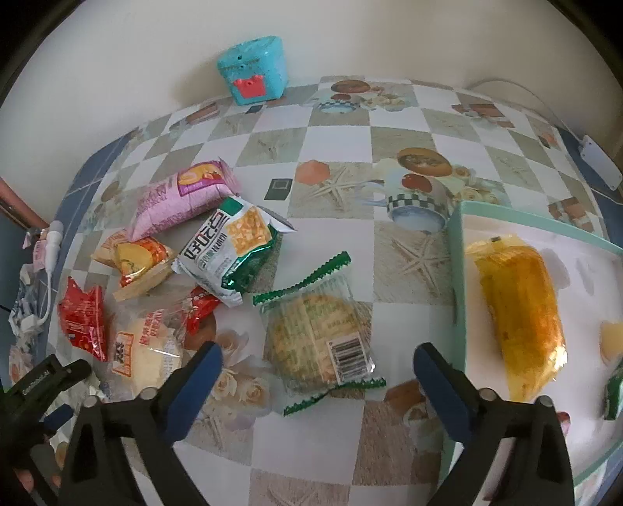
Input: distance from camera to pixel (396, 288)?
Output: 149 millimetres
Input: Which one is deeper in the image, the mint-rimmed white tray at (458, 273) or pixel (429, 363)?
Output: the mint-rimmed white tray at (458, 273)
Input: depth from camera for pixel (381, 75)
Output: 255 millimetres
